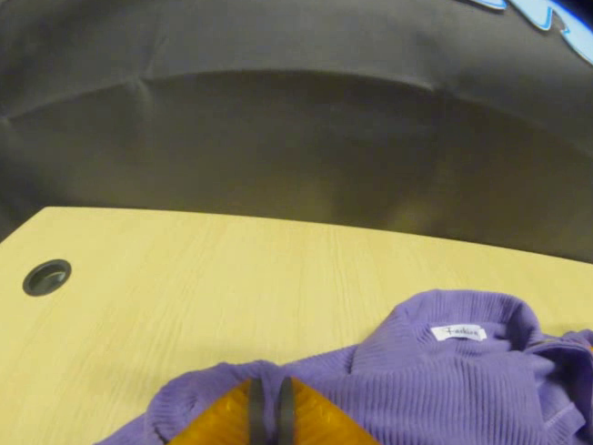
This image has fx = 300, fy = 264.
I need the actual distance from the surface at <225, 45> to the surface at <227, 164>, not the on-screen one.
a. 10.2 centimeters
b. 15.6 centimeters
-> b. 15.6 centimeters
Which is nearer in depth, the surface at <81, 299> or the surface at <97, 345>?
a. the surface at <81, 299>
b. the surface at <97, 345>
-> b. the surface at <97, 345>
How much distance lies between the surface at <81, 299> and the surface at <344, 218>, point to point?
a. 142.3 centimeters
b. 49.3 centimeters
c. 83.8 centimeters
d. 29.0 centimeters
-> d. 29.0 centimeters
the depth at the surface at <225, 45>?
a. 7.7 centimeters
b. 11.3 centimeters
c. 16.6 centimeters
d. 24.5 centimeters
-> d. 24.5 centimeters
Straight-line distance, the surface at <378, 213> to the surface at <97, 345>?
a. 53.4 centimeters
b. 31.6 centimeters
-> b. 31.6 centimeters
